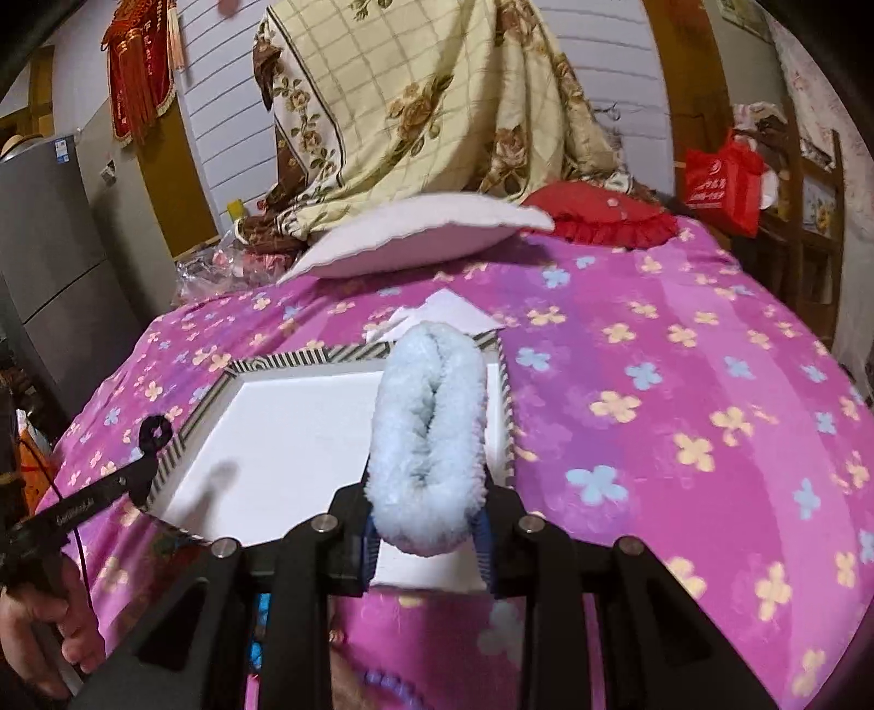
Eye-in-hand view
(1) A card covers exactly one half of the image, left or right. Which half must it be if the red frilled cushion near (587, 213) is hidden?
A) left
B) right
Solution: B
(2) If an object at the centre and the red frilled cushion near (587, 213) were listed from right to left, would the red frilled cushion near (587, 213) be listed before or after the centre object?
A) after
B) before
Solution: B
